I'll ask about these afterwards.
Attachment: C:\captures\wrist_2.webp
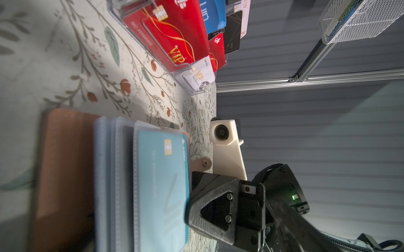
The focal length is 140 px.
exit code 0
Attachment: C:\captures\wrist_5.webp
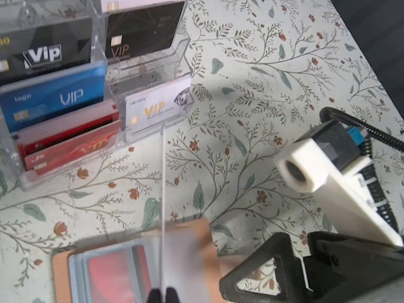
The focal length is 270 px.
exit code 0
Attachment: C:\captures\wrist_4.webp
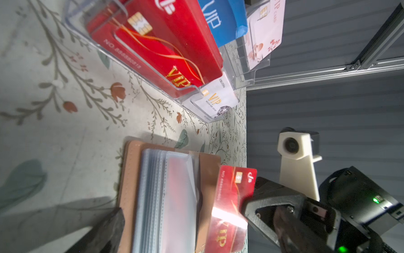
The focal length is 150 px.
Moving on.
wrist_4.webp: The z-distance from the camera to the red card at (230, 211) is 159 millimeters.
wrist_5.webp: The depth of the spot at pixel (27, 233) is 218 millimeters.
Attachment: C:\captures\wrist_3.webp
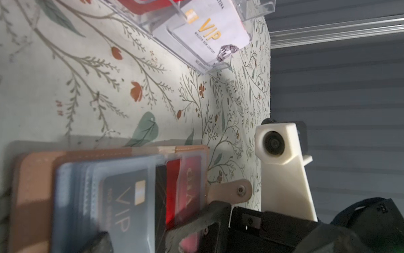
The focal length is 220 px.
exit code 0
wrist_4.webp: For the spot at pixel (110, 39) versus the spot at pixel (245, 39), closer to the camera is the spot at pixel (110, 39).
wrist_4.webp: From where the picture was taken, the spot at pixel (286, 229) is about 82 millimeters away.
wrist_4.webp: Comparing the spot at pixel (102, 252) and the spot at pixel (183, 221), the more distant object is the spot at pixel (183, 221).
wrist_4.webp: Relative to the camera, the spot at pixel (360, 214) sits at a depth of 200 millimeters.
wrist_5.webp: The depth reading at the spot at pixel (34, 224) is 223 millimeters.
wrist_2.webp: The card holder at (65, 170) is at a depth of 68 millimeters.
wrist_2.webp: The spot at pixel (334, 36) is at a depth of 365 millimeters.
